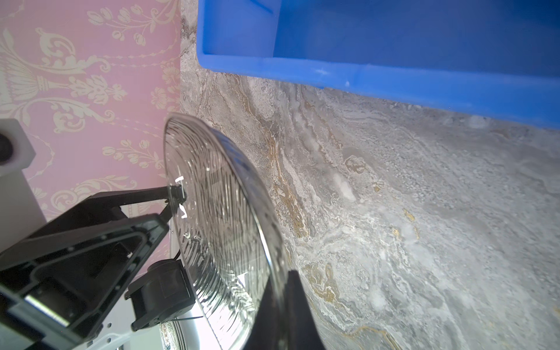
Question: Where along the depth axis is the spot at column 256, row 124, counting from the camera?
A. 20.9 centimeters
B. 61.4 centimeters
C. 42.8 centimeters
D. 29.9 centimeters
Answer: D.

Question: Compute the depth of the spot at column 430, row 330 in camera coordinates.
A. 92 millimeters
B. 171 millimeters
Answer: B.

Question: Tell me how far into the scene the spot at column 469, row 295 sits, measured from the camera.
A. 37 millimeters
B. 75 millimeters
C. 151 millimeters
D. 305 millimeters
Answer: C.

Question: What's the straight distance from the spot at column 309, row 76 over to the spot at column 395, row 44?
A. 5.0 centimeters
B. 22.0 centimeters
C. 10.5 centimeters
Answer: C.

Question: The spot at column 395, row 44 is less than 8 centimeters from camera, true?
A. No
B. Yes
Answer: A.

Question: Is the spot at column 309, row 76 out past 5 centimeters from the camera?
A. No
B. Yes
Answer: B.

